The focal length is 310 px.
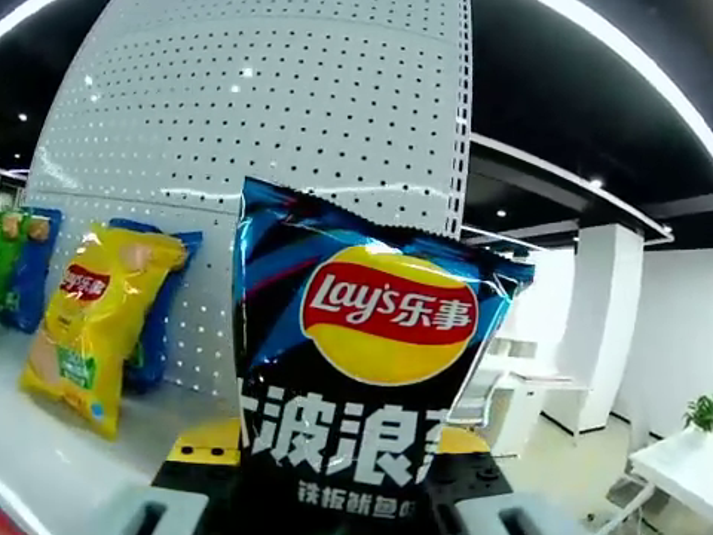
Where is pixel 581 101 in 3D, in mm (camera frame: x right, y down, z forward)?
(1751, -1268, 1694)

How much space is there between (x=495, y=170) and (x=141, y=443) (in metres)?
3.250

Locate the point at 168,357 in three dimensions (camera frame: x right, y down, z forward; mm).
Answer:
(-226, 109, 319)

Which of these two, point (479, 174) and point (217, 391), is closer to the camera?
point (217, 391)

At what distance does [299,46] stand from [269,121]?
0.120m

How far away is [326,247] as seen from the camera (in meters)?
0.099

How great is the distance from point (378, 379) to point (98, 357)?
23.9 cm

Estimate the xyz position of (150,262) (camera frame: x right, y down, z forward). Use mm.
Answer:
(-188, -5, 243)

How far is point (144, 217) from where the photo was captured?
31.7 cm

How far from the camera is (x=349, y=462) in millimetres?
65

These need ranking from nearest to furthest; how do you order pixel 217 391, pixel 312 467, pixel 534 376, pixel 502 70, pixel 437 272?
1. pixel 312 467
2. pixel 437 272
3. pixel 217 391
4. pixel 502 70
5. pixel 534 376

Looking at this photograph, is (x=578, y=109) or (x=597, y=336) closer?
(x=578, y=109)

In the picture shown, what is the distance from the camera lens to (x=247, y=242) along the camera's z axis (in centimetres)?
10.2

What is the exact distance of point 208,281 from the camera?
0.323 m

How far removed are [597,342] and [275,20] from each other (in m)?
3.902

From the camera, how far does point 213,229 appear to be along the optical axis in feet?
1.061

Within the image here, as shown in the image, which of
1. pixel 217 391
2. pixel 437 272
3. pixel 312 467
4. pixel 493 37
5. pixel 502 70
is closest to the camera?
pixel 312 467

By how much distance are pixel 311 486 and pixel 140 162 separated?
1.369 feet

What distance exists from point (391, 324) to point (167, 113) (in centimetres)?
41.4

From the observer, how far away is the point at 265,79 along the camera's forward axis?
1.079ft

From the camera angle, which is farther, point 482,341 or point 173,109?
point 173,109

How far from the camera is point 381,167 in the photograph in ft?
1.098

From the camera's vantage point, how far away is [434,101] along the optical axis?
339 mm
